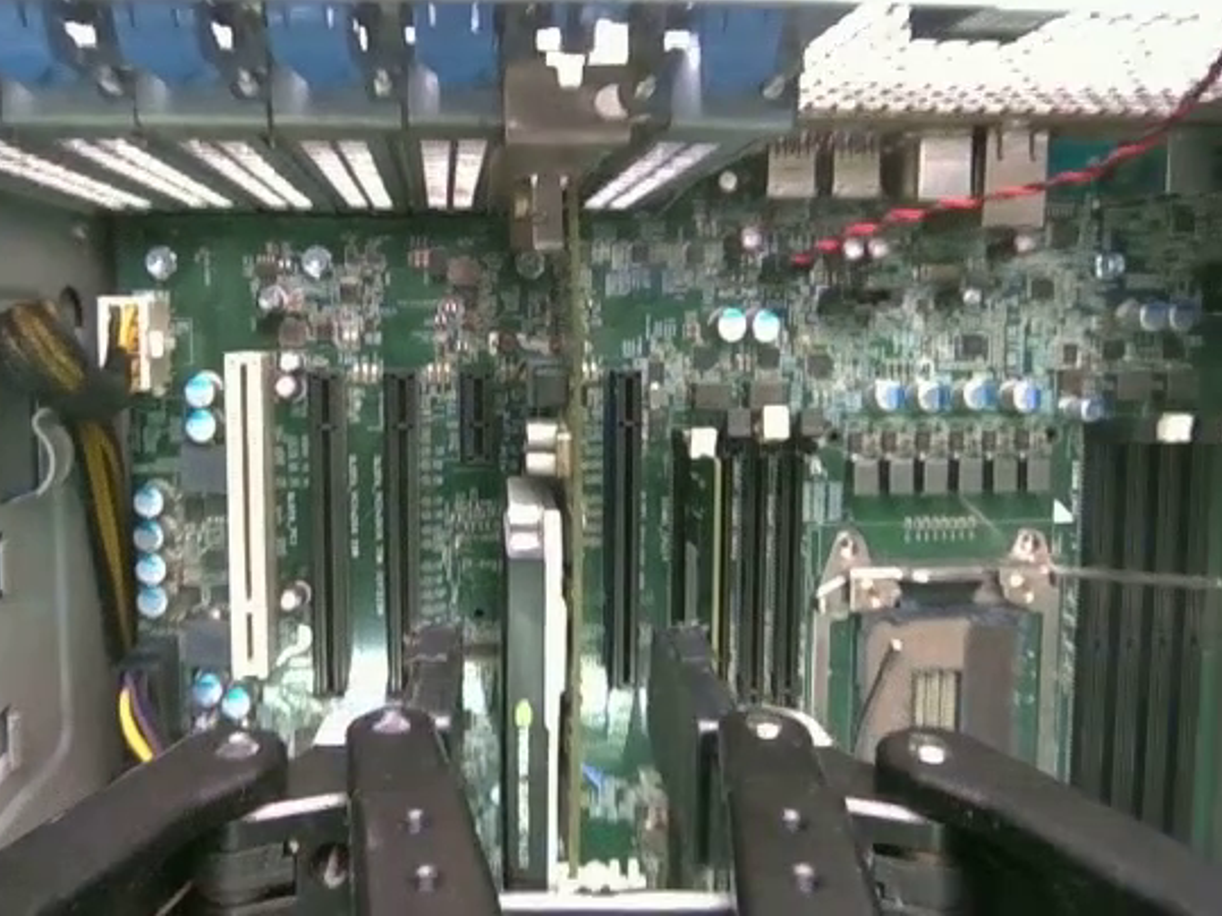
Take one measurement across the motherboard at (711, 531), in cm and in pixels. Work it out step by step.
Physical span ≈ 30.5 cm
Opposite edges: (138, 566), (1193, 503)
Span in the image = sqrt((1193 - 138)^2 + (566 - 503)^2) = 1057 px
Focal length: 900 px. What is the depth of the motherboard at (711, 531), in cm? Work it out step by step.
Distance = focal length * physical span / span in the image = 900 * 30.5 / 1057 = 26.0 cm
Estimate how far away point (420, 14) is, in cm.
12.2
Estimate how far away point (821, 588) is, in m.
0.259
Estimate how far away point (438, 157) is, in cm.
16.7
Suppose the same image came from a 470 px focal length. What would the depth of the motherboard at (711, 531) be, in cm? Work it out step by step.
Distance = focal length * physical span / span in the image = 470 * 30.5 / 1057 = 13.6 cm
